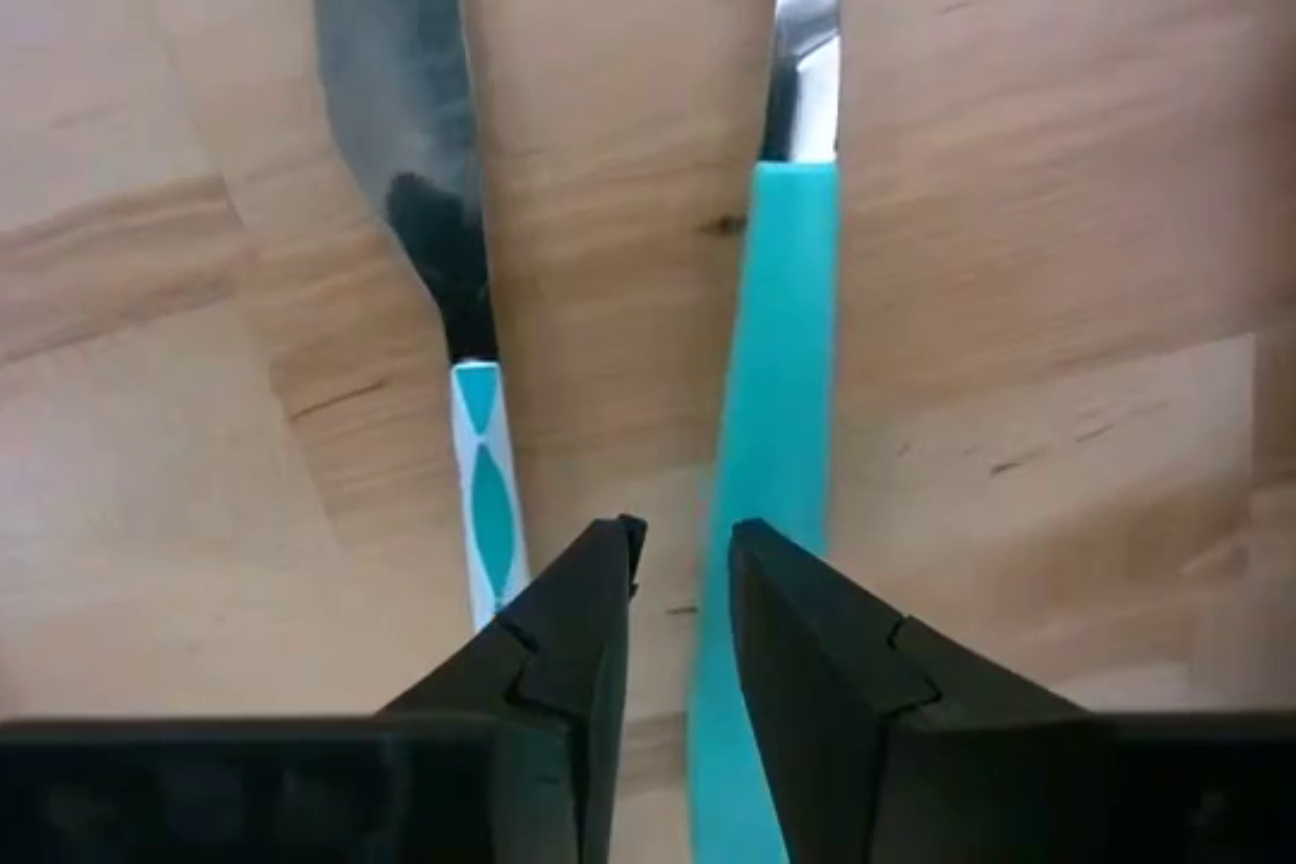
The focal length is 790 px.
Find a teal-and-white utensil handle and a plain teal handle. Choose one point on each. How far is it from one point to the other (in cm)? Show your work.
Teal-and-white utensil handle: pixel (478, 418), depth ≈ 10.7 cm
Plain teal handle: pixel (778, 397), depth ≈ 10.3 cm
Gap across the image ≈ 4.0 cm
Depth gap = 10.7 - 10.3 = 0.4 cm
Distance = sqrt(gap across the image^2 + depth gap^2) = sqrt(4.0^2 + 0.4^2) = 4.0 cm
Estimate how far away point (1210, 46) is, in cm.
9.9
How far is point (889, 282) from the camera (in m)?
0.109
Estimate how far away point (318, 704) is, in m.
0.133
